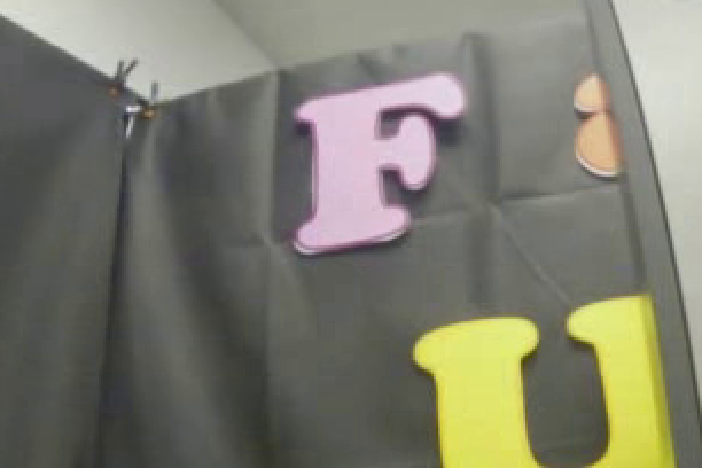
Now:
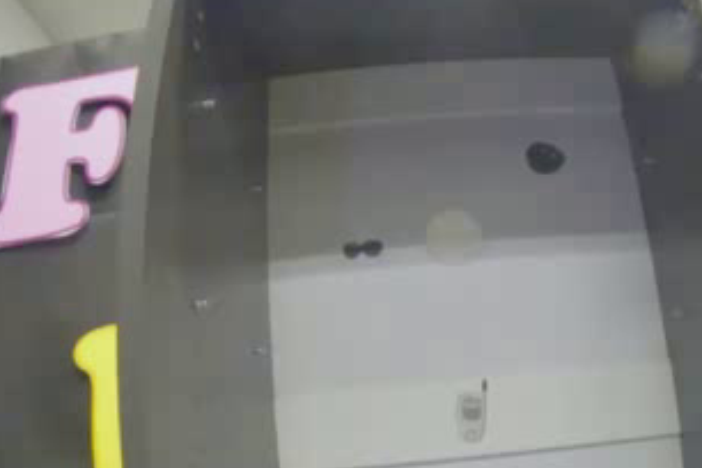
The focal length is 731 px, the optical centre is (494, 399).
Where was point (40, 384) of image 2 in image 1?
[376, 383]
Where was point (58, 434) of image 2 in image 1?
[399, 432]
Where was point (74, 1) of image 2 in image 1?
[298, 21]
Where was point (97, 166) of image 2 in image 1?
[412, 172]
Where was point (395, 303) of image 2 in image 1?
out of view
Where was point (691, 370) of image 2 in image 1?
out of view
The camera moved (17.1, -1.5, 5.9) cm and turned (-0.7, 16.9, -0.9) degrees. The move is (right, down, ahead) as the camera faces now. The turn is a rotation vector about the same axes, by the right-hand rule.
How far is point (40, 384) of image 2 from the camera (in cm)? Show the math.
In image 1: (376, 383)
Lens distortion: too large to triangulate
Depth by eye ≈ 84.6 cm
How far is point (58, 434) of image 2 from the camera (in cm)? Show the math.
In image 1: (399, 432)
Lens distortion: too large to triangulate
Depth by eye ≈ 83.4 cm
